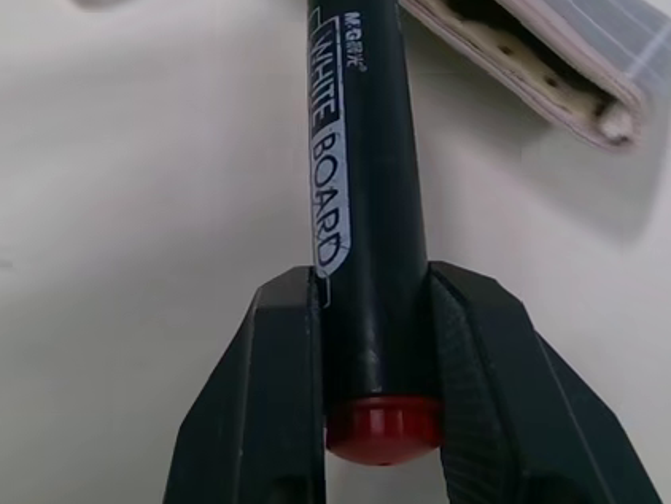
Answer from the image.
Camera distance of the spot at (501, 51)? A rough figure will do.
Around 15 centimetres.
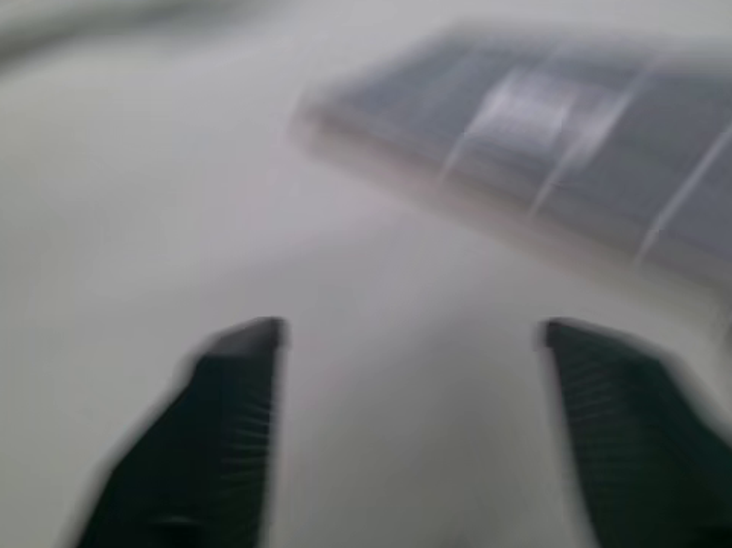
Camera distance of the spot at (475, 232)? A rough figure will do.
Around 22 centimetres.
